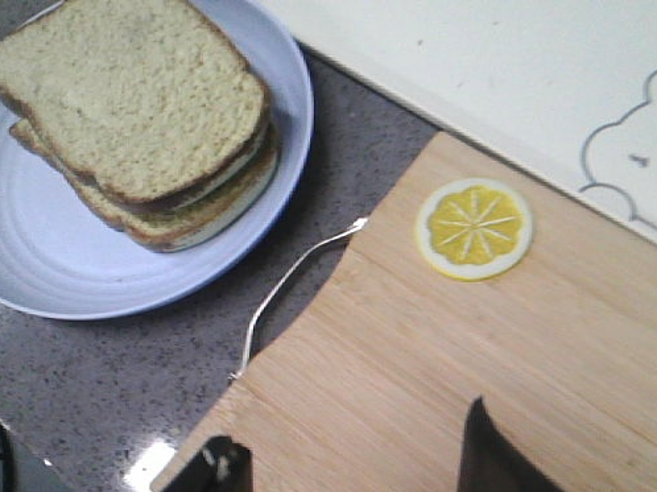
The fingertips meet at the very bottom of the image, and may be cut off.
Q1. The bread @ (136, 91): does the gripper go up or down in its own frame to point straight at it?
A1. up

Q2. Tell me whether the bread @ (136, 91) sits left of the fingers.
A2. Yes.

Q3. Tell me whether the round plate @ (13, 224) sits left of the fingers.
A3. Yes.

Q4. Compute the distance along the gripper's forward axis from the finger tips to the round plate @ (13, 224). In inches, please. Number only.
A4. 11.0

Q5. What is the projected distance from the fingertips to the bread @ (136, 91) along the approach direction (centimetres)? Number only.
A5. 25.7

